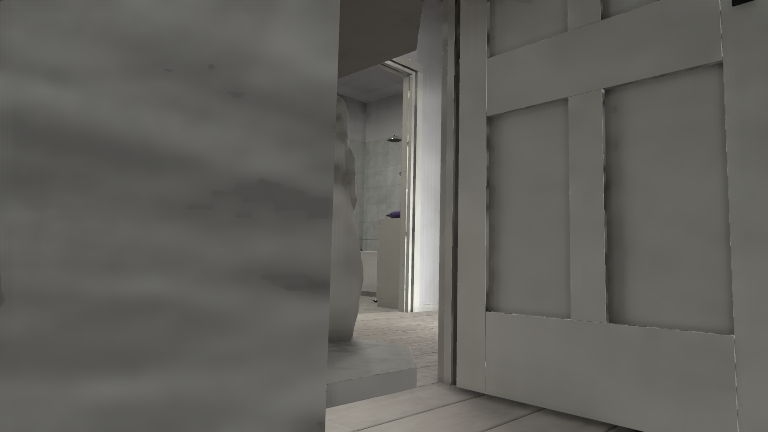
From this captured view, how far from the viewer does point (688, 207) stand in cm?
113.2

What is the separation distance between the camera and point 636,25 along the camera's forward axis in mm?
1236

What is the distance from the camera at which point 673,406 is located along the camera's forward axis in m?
1.107

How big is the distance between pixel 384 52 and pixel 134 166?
384 mm

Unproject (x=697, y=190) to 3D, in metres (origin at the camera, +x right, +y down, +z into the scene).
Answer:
(0.687, -0.056, 1.122)

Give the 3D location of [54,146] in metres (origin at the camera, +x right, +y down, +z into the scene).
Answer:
(-0.157, -0.033, 0.243)

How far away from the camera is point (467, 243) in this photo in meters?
1.552

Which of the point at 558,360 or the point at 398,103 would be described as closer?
the point at 558,360

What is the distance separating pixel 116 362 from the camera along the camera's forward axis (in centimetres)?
25.8

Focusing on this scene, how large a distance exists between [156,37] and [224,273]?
13.7cm

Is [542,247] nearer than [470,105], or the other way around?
[542,247]

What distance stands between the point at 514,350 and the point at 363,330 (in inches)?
63.10

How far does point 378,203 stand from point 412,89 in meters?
3.105

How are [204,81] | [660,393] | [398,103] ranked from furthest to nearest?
[398,103]
[660,393]
[204,81]

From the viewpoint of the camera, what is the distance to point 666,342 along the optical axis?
112.8cm

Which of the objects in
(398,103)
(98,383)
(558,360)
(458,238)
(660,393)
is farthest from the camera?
(398,103)

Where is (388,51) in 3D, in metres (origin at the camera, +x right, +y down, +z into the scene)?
(0.005, -0.189, 0.588)

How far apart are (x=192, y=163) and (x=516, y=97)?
4.305 feet

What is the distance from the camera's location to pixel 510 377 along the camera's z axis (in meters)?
1.405

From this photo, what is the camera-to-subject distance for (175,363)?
0.915ft

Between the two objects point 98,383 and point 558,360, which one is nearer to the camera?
point 98,383

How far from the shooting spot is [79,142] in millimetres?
251

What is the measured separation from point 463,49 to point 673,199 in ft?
2.601
